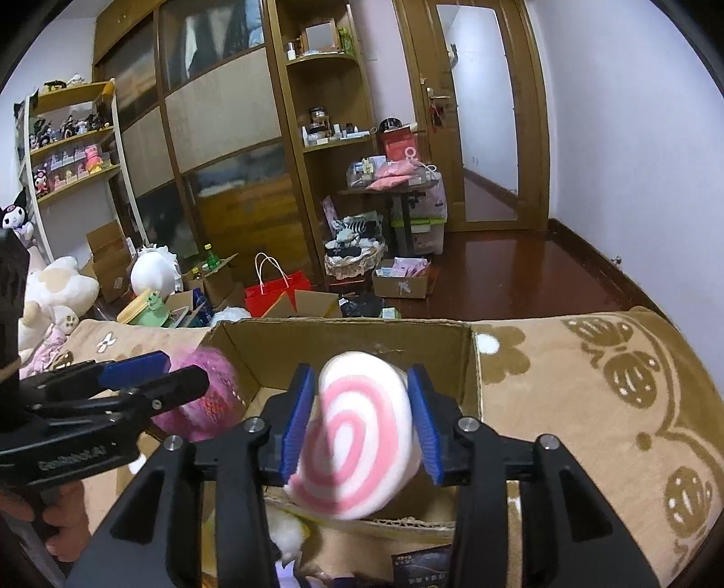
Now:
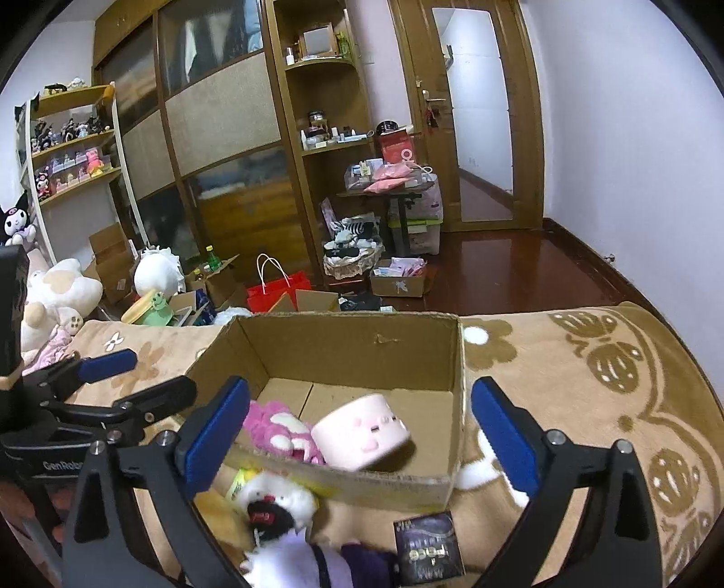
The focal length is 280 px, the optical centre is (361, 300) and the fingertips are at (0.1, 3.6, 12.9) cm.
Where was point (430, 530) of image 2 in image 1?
[433, 567]
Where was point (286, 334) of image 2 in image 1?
[276, 341]
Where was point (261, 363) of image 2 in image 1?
[250, 372]
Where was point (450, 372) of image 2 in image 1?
[459, 384]
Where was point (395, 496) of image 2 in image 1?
[397, 533]
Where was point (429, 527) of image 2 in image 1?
[431, 562]
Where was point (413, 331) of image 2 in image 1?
[419, 340]
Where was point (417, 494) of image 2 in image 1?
[423, 535]
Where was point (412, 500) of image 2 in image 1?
[416, 536]
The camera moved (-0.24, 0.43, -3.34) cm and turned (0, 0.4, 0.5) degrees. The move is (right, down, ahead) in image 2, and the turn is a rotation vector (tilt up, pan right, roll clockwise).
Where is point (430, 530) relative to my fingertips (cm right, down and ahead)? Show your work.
In image 1: (433, 567)
Lens distortion: too large to triangulate
Depth by eye ≈ 15.4 cm
Right of the camera ≈ 5.3 cm
Down from the camera ≈ 17.5 cm
From the fingertips = (right, down, depth) − fingertips = (5.3, 17.5, 15.4) − (0.1, 3.6, 12.9) = (5.2, 13.9, 2.5) cm
If I closed now, would that point be between the fingertips? no
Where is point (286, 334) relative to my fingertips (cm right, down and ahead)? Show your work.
In image 1: (276, 341)
Lens distortion: small
With the camera's turn undone = (276, 341) rotated by (0, -0.4, -0.5) degrees = (274, 342)
Disparity in x = 274 − 286 = -12 px
Pixels from centre = 274 − 361 = -87 px
Depth = (focal length × move right − pixels from centre × move ahead) / disparity = (280 × (-0.24) − (-87) × (-3.34)) / (-12) = (-67.2 − 290.58) / (-12) = -357.78 / (-12) = 29.8 cm
Right of the camera ≈ -8.2 cm
Down from the camera ≈ 3.6 cm
From the fingertips = (right, down, depth) − fingertips = (-8.2, 3.6, 29.8) − (0.1, 3.6, 12.9) = (-8.3, 0.0, 16.9) cm
If I closed now, would that point be between the fingertips? no
